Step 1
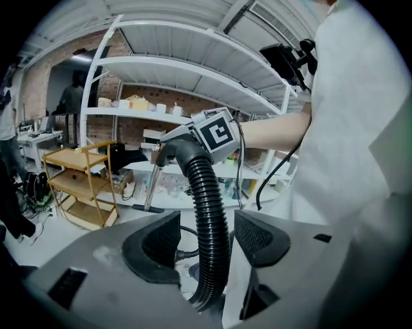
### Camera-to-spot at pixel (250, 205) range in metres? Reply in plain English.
Roughly 1.34 m from the viewpoint.

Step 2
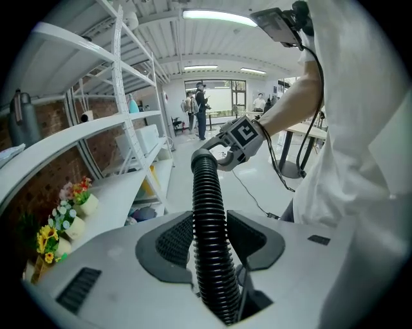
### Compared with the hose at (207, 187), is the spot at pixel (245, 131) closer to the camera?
No

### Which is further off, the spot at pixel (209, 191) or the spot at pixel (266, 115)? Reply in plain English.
the spot at pixel (266, 115)

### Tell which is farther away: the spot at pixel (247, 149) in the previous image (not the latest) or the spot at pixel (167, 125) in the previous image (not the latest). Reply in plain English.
The spot at pixel (247, 149) in the previous image (not the latest) is farther.

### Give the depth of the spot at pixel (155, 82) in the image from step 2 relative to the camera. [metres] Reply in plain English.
1.07 m from the camera.

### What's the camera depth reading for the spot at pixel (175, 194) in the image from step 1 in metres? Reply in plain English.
Approximately 1.05 m.

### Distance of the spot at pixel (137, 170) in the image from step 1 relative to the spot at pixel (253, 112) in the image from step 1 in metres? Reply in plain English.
It comes to 1.91 m.

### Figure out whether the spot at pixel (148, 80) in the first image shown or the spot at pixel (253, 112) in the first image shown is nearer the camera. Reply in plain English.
The spot at pixel (148, 80) in the first image shown is closest.

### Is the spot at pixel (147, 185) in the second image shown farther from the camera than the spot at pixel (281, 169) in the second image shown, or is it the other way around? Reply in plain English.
That's the spot at pixel (281, 169) in the second image shown.

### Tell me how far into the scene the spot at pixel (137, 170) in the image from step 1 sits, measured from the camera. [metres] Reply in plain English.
I'd say 1.18 m.

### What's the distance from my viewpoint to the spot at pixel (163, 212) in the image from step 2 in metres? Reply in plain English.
That's 0.83 m.

